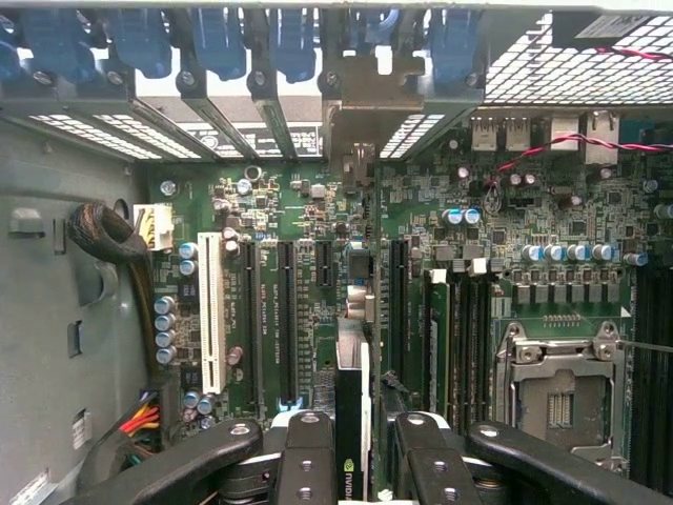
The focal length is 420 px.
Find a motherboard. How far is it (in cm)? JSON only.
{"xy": [506, 294], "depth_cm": 23.4}
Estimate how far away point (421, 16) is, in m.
0.107
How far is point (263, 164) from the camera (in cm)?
22.6
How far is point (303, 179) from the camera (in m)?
0.227
